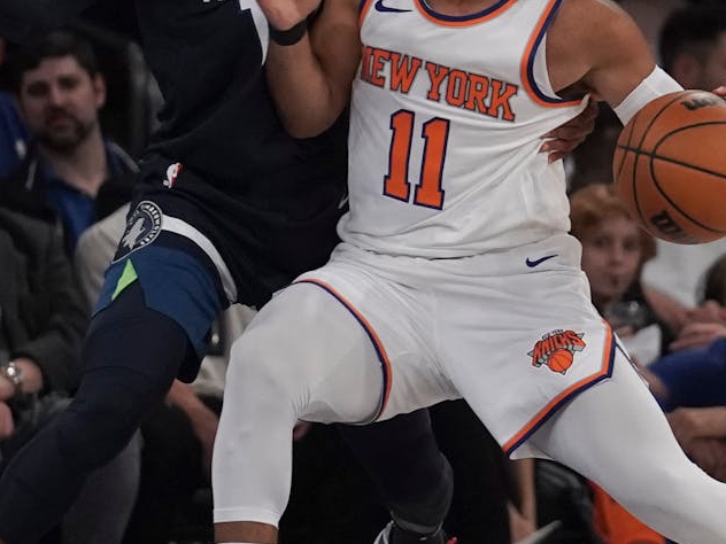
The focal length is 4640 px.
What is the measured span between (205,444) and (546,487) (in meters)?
1.30

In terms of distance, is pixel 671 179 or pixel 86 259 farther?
pixel 86 259

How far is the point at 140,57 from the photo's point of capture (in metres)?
16.8

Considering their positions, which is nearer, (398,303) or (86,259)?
(398,303)

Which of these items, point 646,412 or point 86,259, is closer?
point 646,412

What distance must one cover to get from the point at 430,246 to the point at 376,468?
838 millimetres

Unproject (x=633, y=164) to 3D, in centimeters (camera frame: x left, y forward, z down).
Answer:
(-56, 953, -22)

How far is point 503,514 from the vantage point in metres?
13.8

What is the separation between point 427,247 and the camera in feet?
32.4

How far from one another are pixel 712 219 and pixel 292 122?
44.5 inches

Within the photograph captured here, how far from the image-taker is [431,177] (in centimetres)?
989

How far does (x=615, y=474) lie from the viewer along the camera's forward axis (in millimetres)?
9492

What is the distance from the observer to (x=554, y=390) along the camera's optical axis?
9530mm

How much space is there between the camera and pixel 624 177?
9.57 meters

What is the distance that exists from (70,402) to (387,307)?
2.27 ft

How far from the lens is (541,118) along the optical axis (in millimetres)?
9989

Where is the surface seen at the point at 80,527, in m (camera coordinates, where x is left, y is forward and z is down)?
(0.81, 13.40, 0.74)

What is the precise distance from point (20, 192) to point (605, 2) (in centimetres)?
497

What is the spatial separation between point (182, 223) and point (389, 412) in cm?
64

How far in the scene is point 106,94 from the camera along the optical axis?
16.7m

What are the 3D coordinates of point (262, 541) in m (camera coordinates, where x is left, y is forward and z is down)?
(0.21, 9.51, 0.55)
